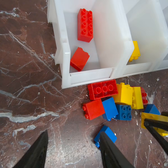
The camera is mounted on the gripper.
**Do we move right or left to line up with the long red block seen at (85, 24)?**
right

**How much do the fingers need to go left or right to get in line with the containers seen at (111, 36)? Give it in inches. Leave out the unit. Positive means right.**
3.1

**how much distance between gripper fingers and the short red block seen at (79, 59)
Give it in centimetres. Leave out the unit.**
14.8

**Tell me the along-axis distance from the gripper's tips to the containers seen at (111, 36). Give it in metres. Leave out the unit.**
0.146

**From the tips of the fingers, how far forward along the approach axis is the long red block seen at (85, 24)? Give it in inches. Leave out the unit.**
7.3

